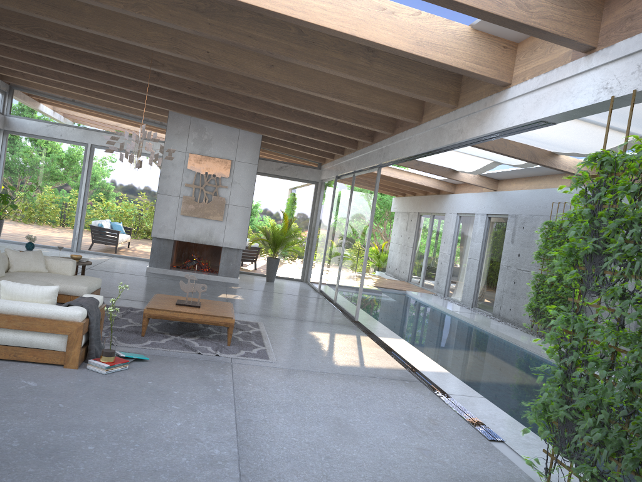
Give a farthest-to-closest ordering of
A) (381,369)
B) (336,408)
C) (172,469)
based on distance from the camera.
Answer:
1. (381,369)
2. (336,408)
3. (172,469)

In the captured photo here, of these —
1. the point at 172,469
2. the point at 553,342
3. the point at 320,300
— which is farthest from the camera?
the point at 320,300

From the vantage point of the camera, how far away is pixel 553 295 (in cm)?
1071

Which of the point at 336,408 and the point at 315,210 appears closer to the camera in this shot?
the point at 336,408

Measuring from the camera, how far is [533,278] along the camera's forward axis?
11389 millimetres

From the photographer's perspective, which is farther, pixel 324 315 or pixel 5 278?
pixel 324 315

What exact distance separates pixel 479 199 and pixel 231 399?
11561 mm

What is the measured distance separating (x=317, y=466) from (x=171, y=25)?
4.49 m

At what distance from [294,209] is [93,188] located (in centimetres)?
505

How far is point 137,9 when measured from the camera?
560 centimetres

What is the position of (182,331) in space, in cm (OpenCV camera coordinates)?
(-174, 113, 700)

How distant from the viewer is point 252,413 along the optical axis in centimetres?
453

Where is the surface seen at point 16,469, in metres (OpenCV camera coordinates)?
(-1.70, 1.27, 3.10)

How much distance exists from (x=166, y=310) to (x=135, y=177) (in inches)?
329

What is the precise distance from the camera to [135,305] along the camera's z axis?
818cm

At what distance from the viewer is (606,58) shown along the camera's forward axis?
3832 mm

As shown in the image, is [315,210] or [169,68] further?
[315,210]

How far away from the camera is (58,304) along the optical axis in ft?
24.5

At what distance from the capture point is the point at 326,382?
5.73 metres

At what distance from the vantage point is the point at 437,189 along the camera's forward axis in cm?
1681

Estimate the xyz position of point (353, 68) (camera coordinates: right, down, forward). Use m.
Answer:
(0.36, -1.86, 6.02)

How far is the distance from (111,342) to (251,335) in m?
2.54

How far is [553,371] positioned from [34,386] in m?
3.90
